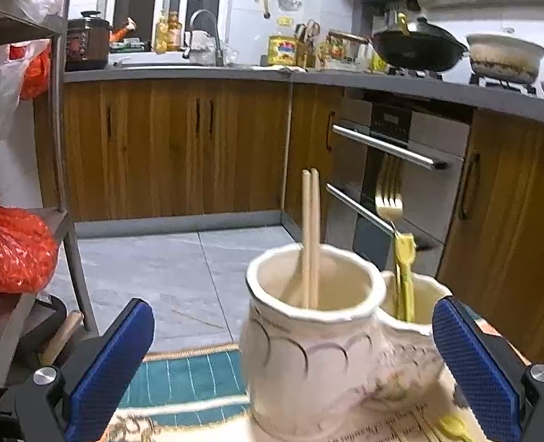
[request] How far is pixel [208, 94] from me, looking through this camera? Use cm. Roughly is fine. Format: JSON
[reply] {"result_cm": 144}
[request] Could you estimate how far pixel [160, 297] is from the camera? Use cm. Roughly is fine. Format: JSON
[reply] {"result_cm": 120}
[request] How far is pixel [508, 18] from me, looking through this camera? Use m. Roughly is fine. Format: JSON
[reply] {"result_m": 0.91}
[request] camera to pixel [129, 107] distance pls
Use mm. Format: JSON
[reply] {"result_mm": 1355}
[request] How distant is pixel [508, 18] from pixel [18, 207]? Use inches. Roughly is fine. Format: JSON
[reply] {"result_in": 80}
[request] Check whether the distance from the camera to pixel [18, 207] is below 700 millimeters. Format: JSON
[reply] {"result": false}
